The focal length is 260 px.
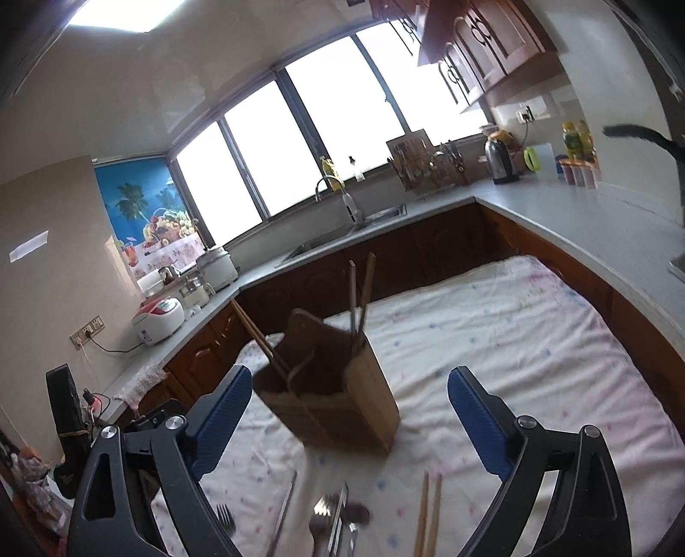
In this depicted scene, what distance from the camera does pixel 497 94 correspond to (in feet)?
3.01

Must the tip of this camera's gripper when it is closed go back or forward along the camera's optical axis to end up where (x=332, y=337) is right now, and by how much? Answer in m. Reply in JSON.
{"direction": "forward", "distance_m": 0.168}

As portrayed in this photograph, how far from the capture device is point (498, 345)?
1.146ft

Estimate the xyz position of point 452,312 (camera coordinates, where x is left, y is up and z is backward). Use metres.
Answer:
(-0.201, -0.035, -0.479)

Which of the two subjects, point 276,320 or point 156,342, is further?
point 276,320

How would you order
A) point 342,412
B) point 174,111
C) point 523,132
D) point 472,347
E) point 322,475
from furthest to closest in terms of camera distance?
point 174,111
point 523,132
point 472,347
point 322,475
point 342,412

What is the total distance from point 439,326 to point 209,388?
1.16m

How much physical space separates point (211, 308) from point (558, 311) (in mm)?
1547

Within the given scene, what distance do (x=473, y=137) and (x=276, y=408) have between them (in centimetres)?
193.1

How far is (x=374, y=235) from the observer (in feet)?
4.15

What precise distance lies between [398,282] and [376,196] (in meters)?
0.71

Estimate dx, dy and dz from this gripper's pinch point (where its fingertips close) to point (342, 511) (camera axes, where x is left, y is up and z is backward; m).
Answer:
(0.007, -0.200, -0.085)

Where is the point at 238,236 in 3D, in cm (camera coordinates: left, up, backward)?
(95.0, 50.1, -212.2)

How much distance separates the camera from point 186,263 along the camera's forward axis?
195.5 cm

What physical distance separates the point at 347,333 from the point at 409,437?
157 millimetres

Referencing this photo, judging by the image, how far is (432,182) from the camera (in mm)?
1441

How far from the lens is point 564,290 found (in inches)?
14.03

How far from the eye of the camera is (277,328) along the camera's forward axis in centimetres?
163.2

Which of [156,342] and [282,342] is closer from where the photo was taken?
[282,342]

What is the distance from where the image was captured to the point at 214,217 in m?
2.19

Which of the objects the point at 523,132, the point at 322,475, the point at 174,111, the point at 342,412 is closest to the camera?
the point at 342,412

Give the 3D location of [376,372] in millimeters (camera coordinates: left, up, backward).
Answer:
(-33, -88, -285)

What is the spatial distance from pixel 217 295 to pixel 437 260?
140.8 cm

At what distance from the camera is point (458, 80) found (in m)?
1.03

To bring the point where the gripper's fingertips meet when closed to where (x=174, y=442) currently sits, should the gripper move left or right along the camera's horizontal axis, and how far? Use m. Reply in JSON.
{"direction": "left", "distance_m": 0.054}

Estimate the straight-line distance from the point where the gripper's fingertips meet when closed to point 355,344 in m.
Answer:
0.15

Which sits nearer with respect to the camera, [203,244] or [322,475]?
[322,475]
